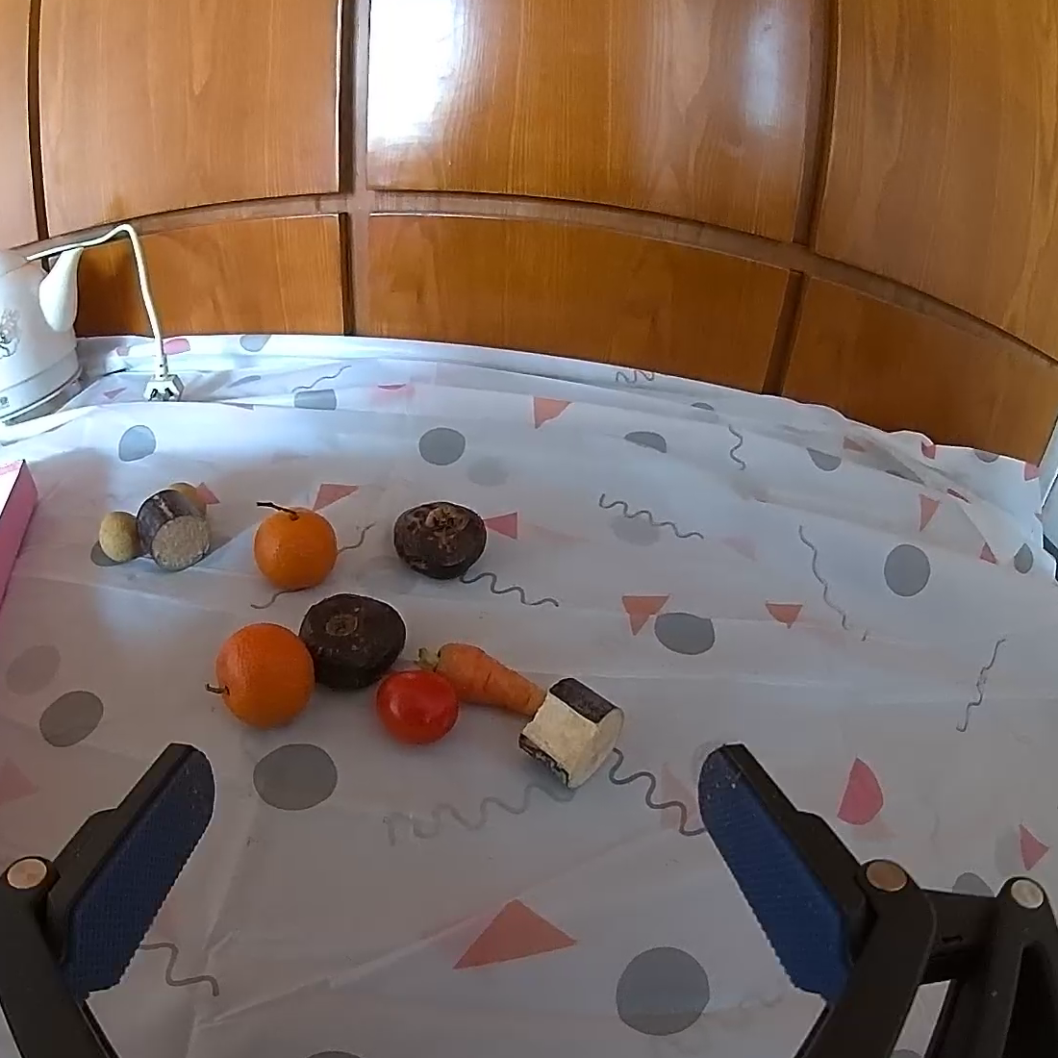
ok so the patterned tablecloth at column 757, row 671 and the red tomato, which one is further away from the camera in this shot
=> the patterned tablecloth
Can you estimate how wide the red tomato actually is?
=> roughly 1.2 inches
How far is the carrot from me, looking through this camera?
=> roughly 9.0 inches
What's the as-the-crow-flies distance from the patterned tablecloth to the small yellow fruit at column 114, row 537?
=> roughly 12.9 inches
